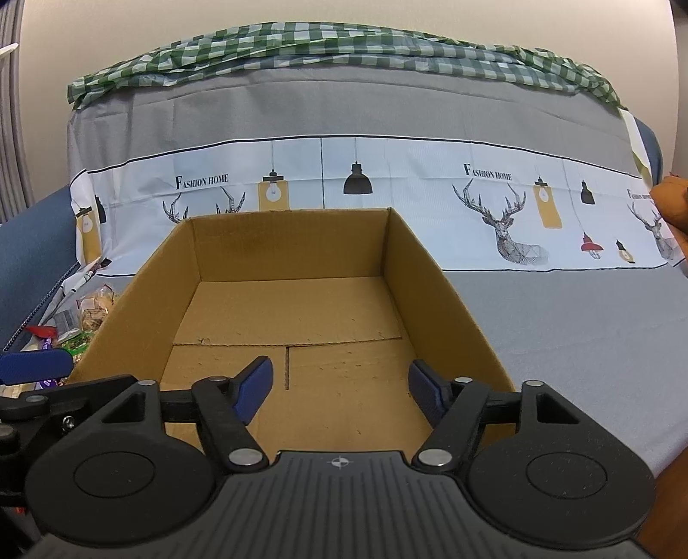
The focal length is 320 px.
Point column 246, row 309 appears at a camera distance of 38.8 centimetres.
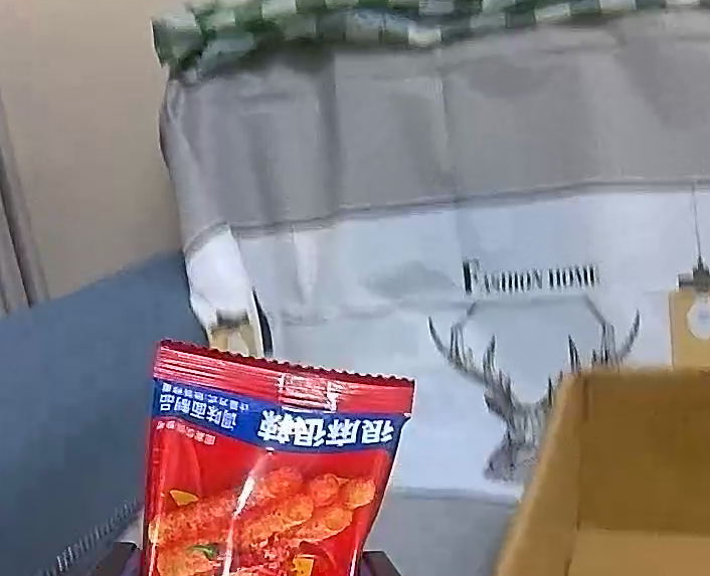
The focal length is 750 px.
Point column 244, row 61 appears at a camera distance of 72.6 centimetres.
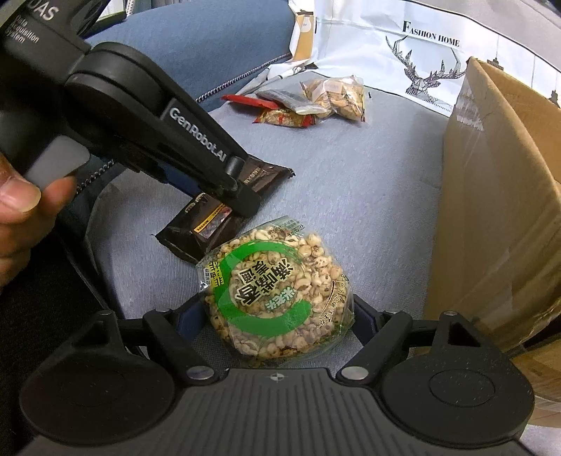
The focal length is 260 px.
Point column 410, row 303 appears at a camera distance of 16.5 centimetres.
